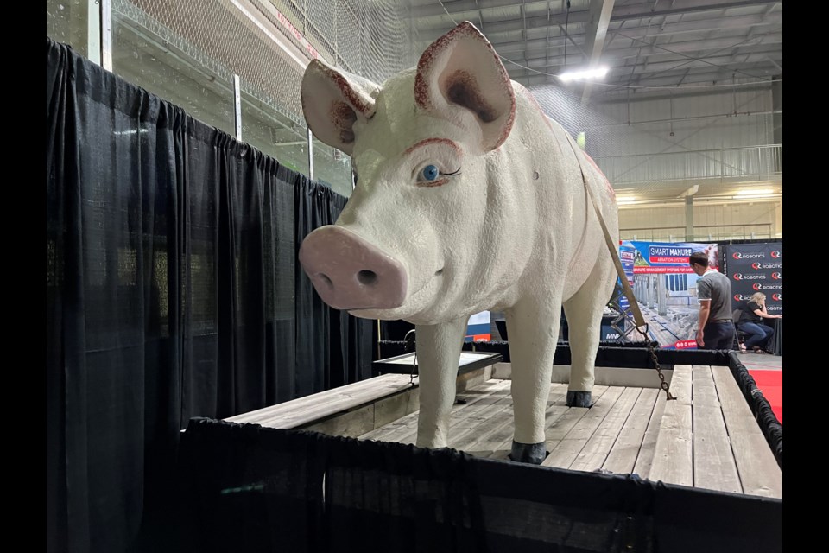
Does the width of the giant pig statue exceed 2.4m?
No
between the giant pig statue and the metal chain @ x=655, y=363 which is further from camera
The metal chain
